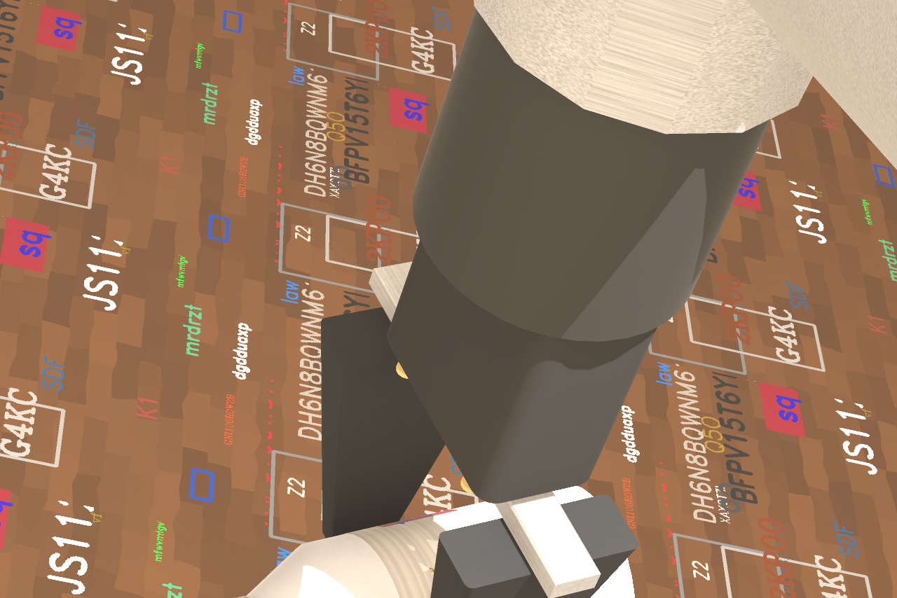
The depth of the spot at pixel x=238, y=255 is 2.650 m.
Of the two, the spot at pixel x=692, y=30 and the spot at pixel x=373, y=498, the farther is the spot at pixel x=373, y=498.
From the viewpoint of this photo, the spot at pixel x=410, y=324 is 0.628 m away.
